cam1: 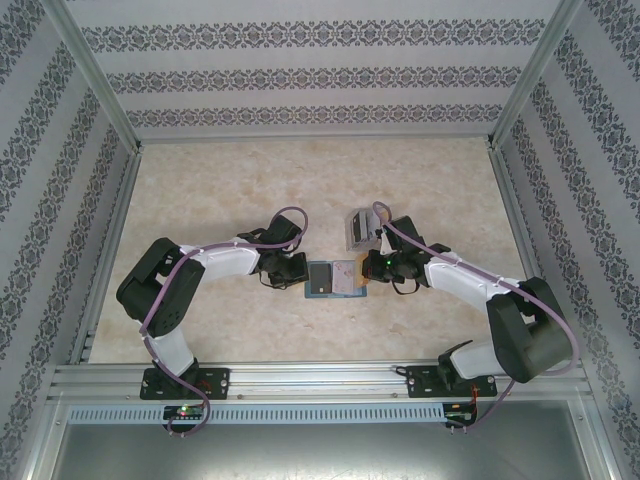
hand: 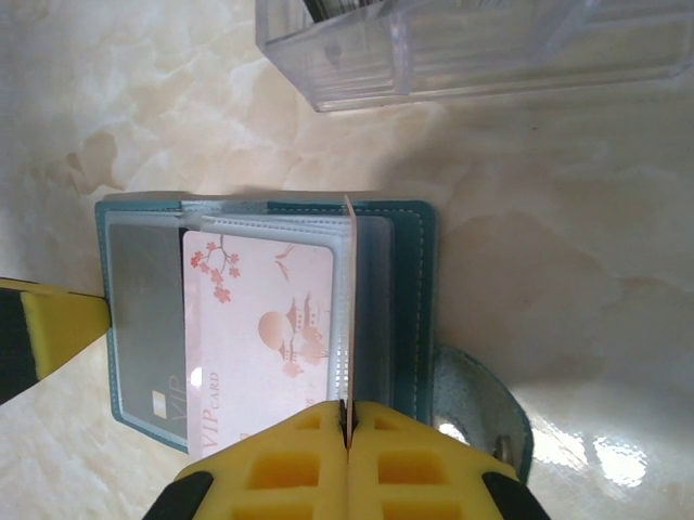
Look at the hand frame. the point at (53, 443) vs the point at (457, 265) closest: the point at (457, 265)
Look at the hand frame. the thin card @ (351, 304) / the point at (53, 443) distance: 0.232 metres
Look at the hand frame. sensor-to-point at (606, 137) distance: 0.097 metres
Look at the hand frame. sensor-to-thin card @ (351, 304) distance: 0.121 metres
